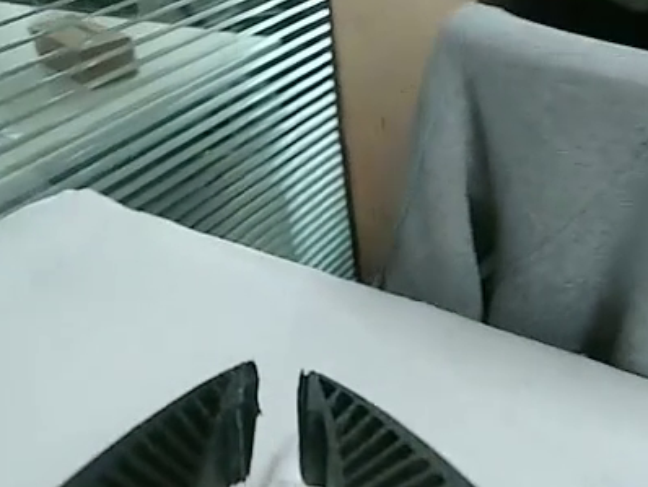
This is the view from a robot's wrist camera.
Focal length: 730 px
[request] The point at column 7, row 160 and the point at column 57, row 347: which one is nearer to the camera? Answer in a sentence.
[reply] I'd say the point at column 57, row 347.
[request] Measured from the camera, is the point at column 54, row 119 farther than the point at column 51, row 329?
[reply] Yes
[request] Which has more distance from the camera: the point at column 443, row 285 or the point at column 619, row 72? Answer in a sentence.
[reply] It's the point at column 443, row 285.
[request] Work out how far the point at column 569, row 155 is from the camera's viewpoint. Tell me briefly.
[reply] Roughly 423 millimeters.
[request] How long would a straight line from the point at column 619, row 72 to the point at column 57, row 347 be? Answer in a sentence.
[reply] It's about 407 millimeters.
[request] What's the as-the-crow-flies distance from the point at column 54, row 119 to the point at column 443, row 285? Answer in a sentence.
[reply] The distance is about 479 millimeters.
